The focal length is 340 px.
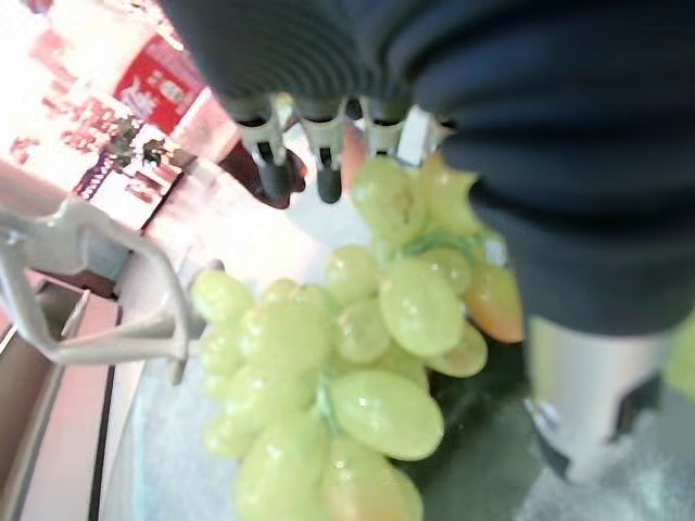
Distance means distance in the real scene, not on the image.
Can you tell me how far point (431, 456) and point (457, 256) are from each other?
77 millimetres

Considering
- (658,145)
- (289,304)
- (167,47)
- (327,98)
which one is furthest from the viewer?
(167,47)

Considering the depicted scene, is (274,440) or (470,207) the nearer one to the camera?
(470,207)

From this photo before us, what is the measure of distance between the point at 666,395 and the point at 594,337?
0.198 feet

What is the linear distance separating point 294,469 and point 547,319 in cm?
8.0

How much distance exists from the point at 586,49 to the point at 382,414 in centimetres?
9.4

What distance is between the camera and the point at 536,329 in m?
0.068

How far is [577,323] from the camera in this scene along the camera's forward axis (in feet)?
0.199

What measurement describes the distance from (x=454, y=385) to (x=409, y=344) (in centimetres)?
4.7

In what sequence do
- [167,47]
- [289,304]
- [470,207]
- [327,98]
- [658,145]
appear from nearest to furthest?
[658,145] < [470,207] < [327,98] < [289,304] < [167,47]

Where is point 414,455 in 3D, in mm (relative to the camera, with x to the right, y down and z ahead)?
(19, 53, 102)

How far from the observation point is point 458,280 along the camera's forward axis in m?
0.125

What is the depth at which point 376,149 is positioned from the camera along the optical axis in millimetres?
143

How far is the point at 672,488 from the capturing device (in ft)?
0.274

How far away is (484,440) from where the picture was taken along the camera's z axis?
119 mm

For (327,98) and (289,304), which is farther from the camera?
(289,304)

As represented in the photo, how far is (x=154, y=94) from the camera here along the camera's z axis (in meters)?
0.258

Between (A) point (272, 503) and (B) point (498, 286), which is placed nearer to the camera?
(A) point (272, 503)

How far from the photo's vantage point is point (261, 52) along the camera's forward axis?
7.5 cm

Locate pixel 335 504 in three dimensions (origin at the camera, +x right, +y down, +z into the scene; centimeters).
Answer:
(-0.5, 6.6, 9.9)

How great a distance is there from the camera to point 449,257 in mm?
122

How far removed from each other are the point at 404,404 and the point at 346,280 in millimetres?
45

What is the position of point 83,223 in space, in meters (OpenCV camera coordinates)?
(-0.233, -0.050, 0.293)
